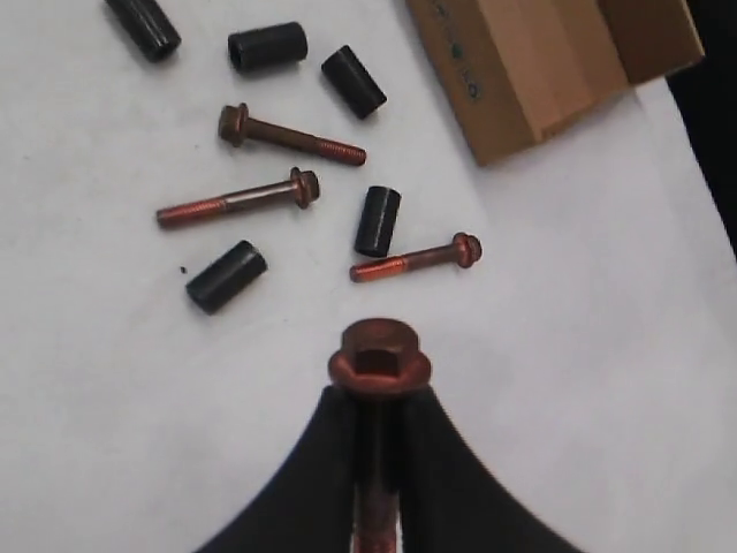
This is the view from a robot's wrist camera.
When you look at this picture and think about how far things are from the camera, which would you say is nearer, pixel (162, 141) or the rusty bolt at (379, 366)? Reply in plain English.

That's the rusty bolt at (379, 366).

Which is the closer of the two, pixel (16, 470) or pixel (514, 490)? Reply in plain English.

It looks like pixel (16, 470) is nearer.

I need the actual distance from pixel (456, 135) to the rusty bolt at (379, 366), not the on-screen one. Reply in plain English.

Around 24.8 cm.

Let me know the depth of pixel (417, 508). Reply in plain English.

Close to 8.4 cm.

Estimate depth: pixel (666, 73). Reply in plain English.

That's 36.0 cm.

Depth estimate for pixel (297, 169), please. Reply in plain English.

Its depth is about 26.9 cm.

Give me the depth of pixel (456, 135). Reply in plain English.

Looks like 32.9 cm.

